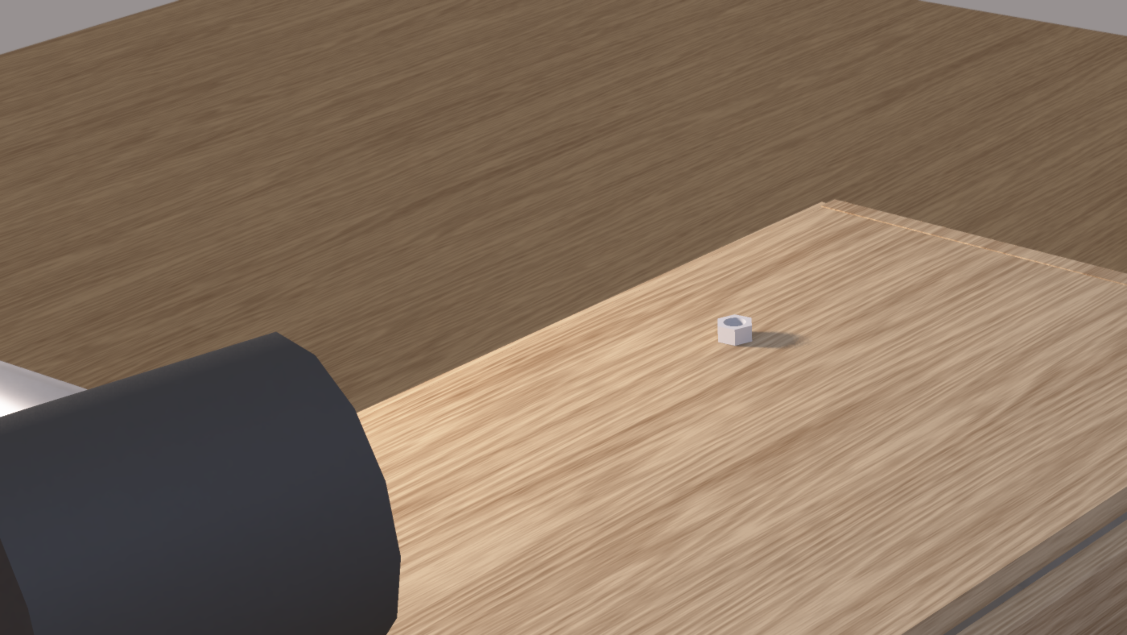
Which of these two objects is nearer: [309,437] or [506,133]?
[309,437]

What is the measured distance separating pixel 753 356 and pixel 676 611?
0.629 ft

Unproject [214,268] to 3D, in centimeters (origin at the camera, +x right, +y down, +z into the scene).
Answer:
(-65.3, -9.1, 467.9)

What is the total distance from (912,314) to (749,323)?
0.218 feet

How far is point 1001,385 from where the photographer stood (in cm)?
89.7

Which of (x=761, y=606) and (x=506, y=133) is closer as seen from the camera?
(x=761, y=606)

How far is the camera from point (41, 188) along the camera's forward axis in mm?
5149

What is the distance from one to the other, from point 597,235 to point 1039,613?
397.0cm

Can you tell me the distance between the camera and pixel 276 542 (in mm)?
527

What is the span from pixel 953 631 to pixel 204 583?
0.55m

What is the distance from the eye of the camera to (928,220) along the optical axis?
15.477 feet

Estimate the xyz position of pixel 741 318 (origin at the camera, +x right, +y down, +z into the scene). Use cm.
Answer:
(6.7, 0.0, 94.9)

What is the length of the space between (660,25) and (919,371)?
5.16 m

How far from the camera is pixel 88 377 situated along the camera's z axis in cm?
423.9

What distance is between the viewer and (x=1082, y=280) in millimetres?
984

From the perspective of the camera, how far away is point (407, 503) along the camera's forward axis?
2.742ft

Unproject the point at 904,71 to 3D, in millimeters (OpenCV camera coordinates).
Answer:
(760, -548, 5580)

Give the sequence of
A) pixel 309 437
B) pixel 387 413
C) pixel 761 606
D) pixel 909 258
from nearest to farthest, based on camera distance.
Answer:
pixel 309 437 → pixel 761 606 → pixel 387 413 → pixel 909 258

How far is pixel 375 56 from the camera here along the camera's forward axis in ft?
19.37

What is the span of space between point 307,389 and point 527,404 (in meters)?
0.36

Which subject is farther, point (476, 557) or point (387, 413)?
point (387, 413)

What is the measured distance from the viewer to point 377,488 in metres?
0.54

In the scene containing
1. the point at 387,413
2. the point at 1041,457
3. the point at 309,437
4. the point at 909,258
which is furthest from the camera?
the point at 909,258
